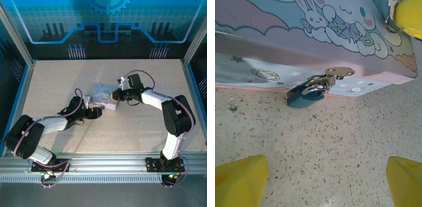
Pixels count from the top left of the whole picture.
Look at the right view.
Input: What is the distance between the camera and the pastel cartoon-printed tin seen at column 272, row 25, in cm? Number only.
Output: 7.7
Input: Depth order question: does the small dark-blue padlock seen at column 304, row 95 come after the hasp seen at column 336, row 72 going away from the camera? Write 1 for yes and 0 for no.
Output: 1
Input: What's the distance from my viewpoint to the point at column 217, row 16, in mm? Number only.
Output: 65
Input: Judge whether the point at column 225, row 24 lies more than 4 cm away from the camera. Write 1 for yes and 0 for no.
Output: 1
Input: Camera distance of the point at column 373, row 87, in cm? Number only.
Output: 16.2
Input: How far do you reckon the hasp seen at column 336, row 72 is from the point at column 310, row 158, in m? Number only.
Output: 0.086
